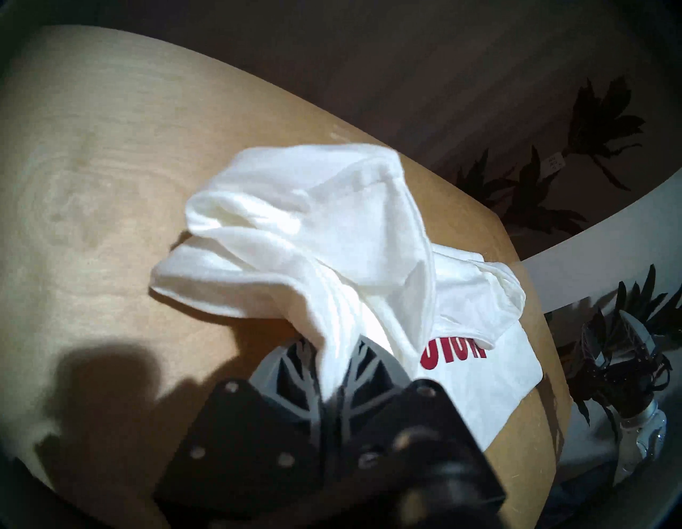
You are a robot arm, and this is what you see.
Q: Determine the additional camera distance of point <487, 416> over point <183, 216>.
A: 0.111 metres
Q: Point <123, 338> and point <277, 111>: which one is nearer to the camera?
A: point <123, 338>
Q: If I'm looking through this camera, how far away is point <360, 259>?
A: 0.126 metres
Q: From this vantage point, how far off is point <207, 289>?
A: 0.110 metres
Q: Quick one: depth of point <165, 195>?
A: 0.132 metres
